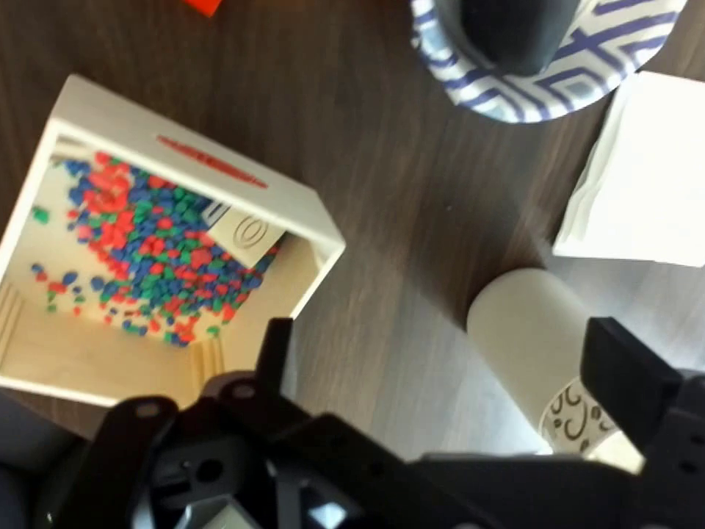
Are the camera and the pale block at [247, 236] separated by more than 20 cm? Yes or no? Yes
Is the wooden box at [195, 150] less than 11 cm away from where the picture was taken? Yes or no? No
How distant is the white bowl at [506, 99] from the wooden box at [195, 150]? Give it in cm. Reply in plain English. I get 14.6 cm.
